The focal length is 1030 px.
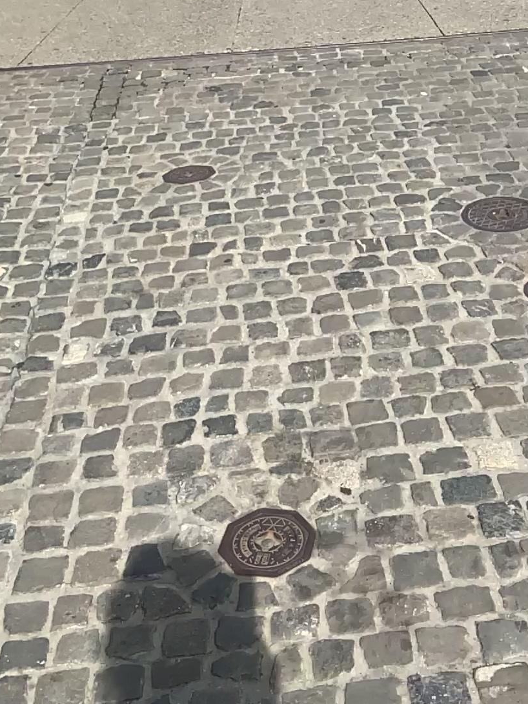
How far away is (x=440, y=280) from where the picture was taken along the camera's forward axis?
117 inches

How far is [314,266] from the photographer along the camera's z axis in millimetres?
3129

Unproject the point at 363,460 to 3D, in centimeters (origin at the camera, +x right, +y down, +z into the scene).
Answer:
(22, 24, 235)

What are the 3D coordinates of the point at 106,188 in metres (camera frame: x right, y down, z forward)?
(-0.57, -0.60, 3.77)

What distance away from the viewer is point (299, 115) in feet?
13.9

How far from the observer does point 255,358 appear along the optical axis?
8.97ft

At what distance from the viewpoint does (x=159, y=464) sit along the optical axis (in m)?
2.42

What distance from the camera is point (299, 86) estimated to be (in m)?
4.56

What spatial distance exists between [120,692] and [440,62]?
3.52 meters

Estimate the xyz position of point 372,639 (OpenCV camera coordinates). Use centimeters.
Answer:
(20, 52, 191)

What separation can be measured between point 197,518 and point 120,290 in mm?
1063

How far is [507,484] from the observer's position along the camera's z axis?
2217 millimetres

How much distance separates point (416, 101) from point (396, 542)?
2.60m

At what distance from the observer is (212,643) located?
1955 millimetres

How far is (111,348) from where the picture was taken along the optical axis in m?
2.85
